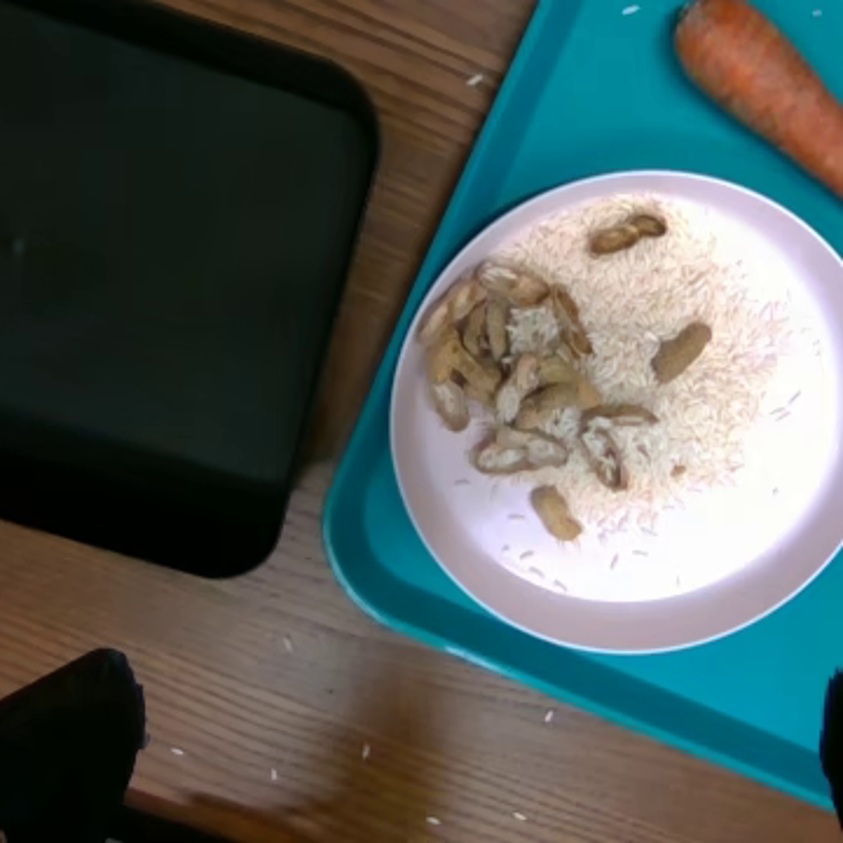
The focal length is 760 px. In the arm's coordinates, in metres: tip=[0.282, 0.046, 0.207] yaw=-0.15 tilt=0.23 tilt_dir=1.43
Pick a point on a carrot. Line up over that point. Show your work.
Carrot: pixel (750, 71)
Going straight down, the gripper lands at: (483, 399)
Gap right in the picture ≈ 0.086 m
Gap up in the picture ≈ 0.113 m
Picture right, in the arm's axes = (cos(yaw), sin(yaw)) = (cos(-0.15), sin(-0.15)) = (0.989, -0.149)
Picture up, in the arm's axes = (-sin(yaw), cos(yaw)) = (0.149, 0.989)
Move = gap right · picture right + gap up · picture up = 0.086 · (0.989, -0.149) + 0.113 · (0.149, 0.989) = (0.102, 0.099) m
Target = tip + move = (0.282, 0.046) + (0.102, 0.099) = (0.384, 0.145) m
Length of the move = √(0.102² + 0.099²) = 0.142 m
Lined up before the move (within 0.02 m)? 0.142 ≥ 0.02, so no
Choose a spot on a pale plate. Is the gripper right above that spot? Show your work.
Pale plate: pixel (703, 572)
Going straight down, the gripper lands at: (483, 399)
Gap right in the picture ≈ 0.092 m
Gap up in the picture ≈ -0.074 m
Picture right, in the arm's axes = (cos(yaw), sin(yaw)) = (cos(-0.15), sin(-0.15)) = (0.989, -0.149)
Picture up, in the arm's axes = (-sin(yaw), cos(yaw)) = (0.149, 0.989)
Move = gap right · picture right + gap up · picture up = 0.092 · (0.989, -0.149) + (-0.074) · (0.149, 0.989) = (0.080, -0.087) m
Target = tip + move = (0.282, 0.046) + (0.080, -0.087) = (0.362, -0.041) m
Length of the move = √(0.080² + (-0.087)²) = 0.118 m
Lined up (within 0.02 m)? 0.118 ≥ 0.02, so no
